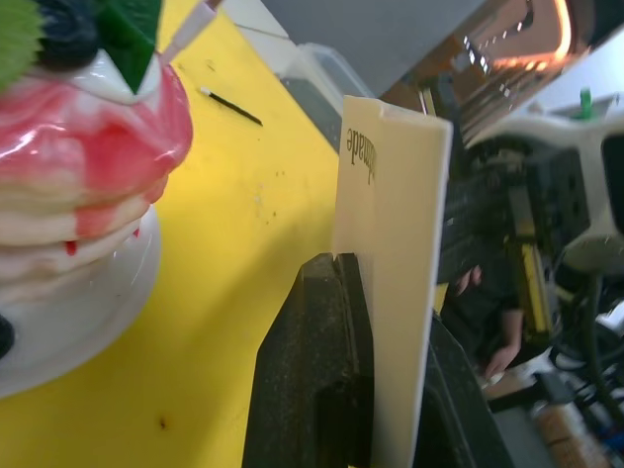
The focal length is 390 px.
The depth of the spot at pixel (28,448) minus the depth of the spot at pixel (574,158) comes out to -0.041 m.
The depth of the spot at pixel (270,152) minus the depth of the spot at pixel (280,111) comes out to -0.059 m.
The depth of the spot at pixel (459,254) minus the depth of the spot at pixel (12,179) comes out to 0.059 m.
